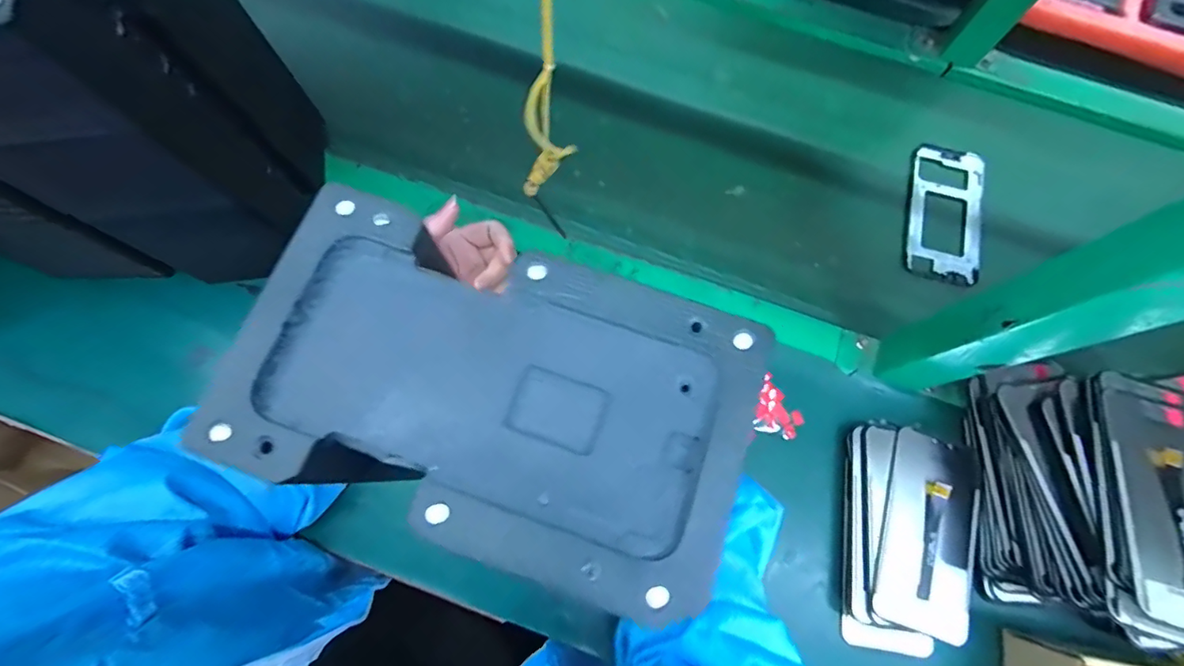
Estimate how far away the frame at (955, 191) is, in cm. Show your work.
Edge pixels: (951, 149), (939, 279)
Physical size ≈ 13.9 cm
Size in pixels = sqrt((951 - 939)^2 + (279 - 149)^2) = 131 px
Focal length ≈ 500 px
Distance from the camera = focal length * physical size / size in pixels = 500 * 13.9 / 131 = 53.1 cm
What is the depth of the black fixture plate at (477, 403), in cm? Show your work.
Edge pixels: (243, 321), (737, 489)
Physical size ≈ 19.0 cm
Size in pixels = sqrt((737 - 243)^2 + (489 - 321)^2) = 522 px
Distance from the camera = focal length * physical size / size in pixels = 500 * 19.0 / 522 = 18.2 cm
